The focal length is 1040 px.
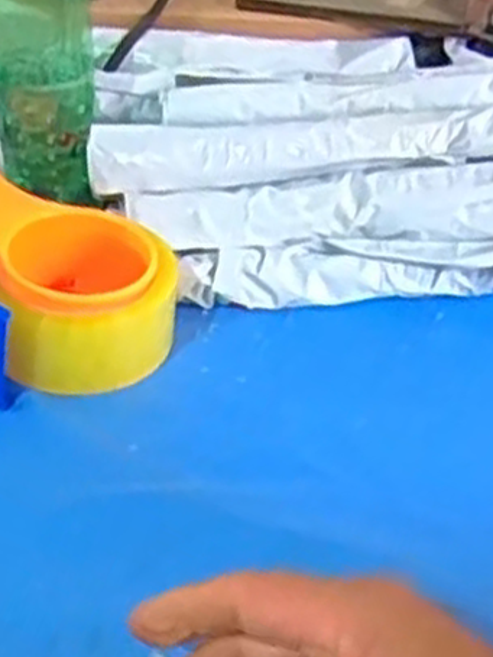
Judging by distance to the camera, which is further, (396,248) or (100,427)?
(396,248)

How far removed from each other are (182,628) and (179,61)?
44.9 centimetres

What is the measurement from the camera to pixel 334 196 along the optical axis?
23.19 inches

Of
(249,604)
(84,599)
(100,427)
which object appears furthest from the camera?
(100,427)

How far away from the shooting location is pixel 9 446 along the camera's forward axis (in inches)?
19.10

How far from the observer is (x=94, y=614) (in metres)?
0.40

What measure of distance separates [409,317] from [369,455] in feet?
0.39

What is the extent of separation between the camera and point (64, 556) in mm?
428

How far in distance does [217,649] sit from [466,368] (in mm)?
245

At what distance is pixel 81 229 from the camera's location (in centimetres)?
54.7

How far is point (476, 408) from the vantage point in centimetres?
52.0

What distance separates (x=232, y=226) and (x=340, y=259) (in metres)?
0.06

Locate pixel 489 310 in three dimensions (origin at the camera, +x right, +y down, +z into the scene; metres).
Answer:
(0.131, -0.009, 0.588)

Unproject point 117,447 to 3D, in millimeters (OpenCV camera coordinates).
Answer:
(-60, 56, 482)

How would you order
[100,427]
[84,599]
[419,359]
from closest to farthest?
[84,599] < [100,427] < [419,359]

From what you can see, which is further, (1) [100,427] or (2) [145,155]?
(2) [145,155]

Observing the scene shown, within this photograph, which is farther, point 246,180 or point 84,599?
point 246,180

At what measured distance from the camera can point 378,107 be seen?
24.26 inches

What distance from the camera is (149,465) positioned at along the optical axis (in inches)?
18.39

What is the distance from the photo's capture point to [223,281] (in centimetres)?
57.7

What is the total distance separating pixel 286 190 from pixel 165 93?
102mm

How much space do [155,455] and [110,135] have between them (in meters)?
0.21

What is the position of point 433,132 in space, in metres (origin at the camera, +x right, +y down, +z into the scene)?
(0.099, -0.104, 0.589)
